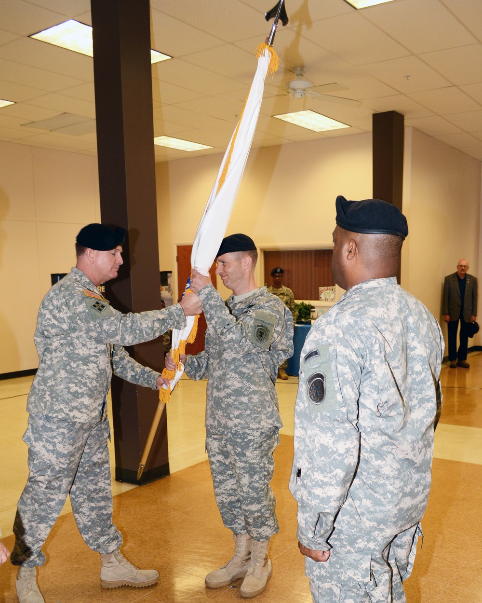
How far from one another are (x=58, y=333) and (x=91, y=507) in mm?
873

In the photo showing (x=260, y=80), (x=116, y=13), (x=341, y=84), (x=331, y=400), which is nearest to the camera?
(x=331, y=400)

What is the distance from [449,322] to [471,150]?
3.09m

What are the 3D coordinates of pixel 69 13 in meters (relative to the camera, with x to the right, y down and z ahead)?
(-1.35, -2.27, 4.28)

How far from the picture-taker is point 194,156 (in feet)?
31.7

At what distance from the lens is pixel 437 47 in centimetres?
504

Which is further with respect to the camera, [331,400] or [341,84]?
[341,84]

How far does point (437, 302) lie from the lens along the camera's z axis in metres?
9.08

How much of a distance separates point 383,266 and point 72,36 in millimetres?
4238

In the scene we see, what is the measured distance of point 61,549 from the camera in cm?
313

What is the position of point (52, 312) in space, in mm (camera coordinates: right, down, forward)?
(-875, 53, 2518)

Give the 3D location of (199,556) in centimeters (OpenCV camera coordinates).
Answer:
(-23, 141, 299)

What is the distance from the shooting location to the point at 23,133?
776 centimetres

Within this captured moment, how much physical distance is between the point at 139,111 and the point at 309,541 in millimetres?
3267

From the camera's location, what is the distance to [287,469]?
13.9 feet

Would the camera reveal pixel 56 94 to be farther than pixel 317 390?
Yes

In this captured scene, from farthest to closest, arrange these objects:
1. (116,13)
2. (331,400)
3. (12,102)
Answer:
(12,102) → (116,13) → (331,400)

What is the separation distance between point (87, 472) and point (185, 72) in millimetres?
4348

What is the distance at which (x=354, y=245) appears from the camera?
161 centimetres

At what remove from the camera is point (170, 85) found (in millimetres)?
5988

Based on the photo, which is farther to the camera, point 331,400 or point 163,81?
point 163,81

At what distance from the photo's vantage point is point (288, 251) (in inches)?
353

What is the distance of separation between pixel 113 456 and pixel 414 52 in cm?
464
